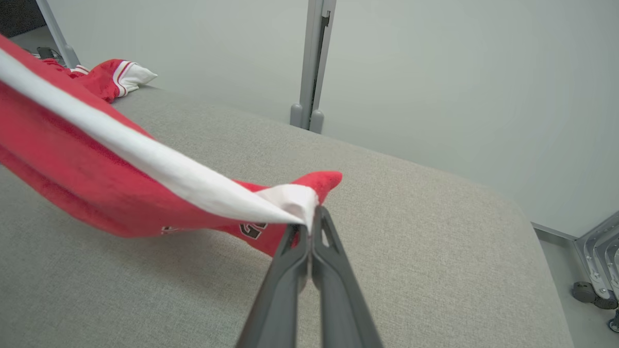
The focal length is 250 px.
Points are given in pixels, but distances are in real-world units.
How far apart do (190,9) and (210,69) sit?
0.17 metres

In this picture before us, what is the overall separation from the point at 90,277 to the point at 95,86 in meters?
0.37

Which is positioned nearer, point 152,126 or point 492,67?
point 152,126

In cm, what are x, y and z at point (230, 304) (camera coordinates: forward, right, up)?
(24.8, -8.0, -13.2)

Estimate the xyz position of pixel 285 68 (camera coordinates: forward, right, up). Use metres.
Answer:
(0.776, -0.071, 0.312)

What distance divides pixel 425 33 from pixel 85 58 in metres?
1.24

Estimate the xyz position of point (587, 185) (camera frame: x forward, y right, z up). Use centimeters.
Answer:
(68.6, 77.4, -3.1)

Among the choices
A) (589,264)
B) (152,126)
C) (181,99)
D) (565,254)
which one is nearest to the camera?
(152,126)

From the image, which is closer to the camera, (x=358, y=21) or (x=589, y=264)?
(x=358, y=21)

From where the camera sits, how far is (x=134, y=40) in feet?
2.90

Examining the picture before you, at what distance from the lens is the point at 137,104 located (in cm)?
49.6

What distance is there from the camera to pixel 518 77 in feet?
1.97

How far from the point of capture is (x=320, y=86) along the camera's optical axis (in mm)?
779

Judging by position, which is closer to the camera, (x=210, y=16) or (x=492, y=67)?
(x=492, y=67)

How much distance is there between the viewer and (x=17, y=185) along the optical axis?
0.31 meters

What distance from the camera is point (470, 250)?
34.6 centimetres

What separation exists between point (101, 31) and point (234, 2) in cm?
57.8

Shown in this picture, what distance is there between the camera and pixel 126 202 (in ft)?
0.36

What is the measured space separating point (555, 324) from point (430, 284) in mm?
169

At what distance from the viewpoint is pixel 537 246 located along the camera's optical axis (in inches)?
15.29

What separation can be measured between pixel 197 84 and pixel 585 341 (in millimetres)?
1419

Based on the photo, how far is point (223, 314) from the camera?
241 mm

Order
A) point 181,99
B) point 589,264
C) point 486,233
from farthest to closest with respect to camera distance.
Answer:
point 589,264 > point 181,99 > point 486,233
